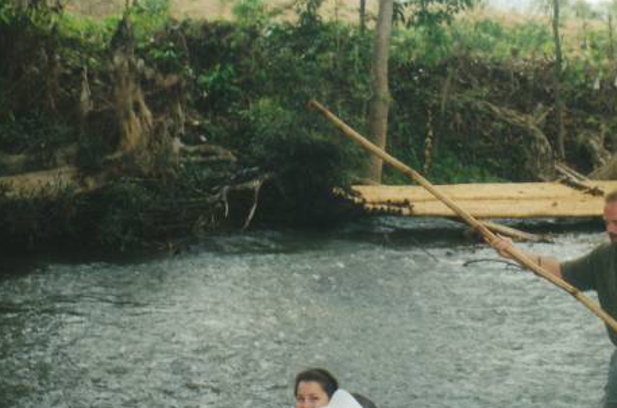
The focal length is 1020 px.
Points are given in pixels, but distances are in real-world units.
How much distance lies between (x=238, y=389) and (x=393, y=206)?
6179 mm

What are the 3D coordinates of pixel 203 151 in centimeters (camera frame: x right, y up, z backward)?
(-142, 70, -1410)

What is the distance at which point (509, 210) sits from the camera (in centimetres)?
1377

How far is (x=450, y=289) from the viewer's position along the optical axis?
10.7 m

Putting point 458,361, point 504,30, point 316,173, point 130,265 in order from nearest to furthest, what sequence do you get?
point 458,361 < point 130,265 < point 316,173 < point 504,30

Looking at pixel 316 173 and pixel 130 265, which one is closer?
pixel 130 265

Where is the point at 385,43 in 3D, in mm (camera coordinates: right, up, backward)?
(1090, 2252, -14464)

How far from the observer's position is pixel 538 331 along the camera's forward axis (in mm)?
9182

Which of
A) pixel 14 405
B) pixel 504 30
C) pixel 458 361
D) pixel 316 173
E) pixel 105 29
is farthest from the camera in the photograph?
pixel 504 30

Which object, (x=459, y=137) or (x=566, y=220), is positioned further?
(x=459, y=137)

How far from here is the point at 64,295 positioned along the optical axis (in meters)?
9.73

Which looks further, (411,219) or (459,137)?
(459,137)

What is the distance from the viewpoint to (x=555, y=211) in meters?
14.1

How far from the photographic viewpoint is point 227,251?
1214 centimetres

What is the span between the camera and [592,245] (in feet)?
43.7

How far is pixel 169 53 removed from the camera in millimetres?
16661

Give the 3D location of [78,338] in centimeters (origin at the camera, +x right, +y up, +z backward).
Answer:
(-184, -109, -837)

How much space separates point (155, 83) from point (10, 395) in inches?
286

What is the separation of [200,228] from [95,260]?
1.64 metres

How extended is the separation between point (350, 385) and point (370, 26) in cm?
1389

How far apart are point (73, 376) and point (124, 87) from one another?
5.63m

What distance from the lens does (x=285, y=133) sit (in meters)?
13.1

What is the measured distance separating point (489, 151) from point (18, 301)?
10.4m
